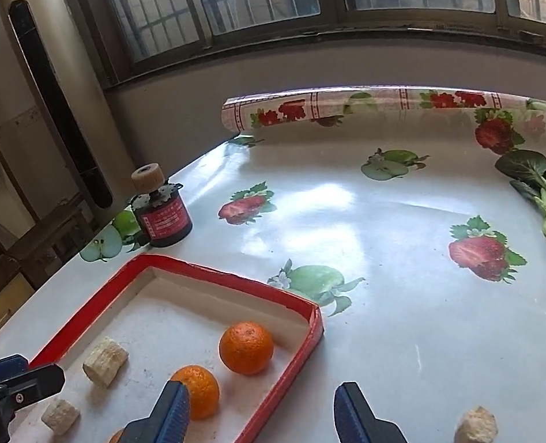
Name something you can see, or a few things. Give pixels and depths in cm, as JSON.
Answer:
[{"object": "glossy tablecloth", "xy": [337, 195], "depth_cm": 40.6}]

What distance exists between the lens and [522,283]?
0.240 metres

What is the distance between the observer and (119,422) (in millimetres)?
210

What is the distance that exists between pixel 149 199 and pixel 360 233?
9.21 inches

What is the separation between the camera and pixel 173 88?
1.706 m

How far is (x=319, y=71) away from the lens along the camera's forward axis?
1.288 meters

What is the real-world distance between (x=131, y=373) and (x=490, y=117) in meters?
0.540

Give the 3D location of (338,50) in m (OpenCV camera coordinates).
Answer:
(0.239, -0.644, 1.199)

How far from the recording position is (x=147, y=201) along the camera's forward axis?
0.387m

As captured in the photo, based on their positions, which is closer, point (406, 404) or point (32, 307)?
point (406, 404)

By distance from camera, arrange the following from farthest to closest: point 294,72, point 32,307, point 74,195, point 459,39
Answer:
1. point 74,195
2. point 294,72
3. point 459,39
4. point 32,307

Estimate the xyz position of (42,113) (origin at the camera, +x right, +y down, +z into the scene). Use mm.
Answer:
(-1231, -669, 1596)

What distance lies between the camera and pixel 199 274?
30.0cm

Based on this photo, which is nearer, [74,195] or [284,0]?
[284,0]

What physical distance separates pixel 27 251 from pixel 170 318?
1.387 meters

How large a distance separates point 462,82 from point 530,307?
1.060m

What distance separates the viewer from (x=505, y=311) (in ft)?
0.730

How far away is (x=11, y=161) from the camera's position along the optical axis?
1.616 metres
